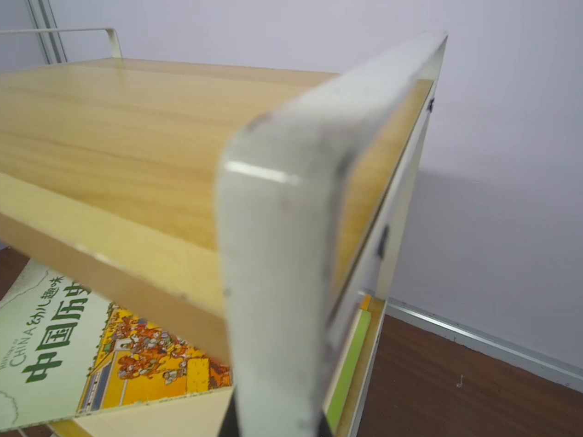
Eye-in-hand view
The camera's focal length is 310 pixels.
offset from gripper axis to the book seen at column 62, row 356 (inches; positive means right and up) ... -5.8, -4.3
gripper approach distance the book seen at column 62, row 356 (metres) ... 0.099
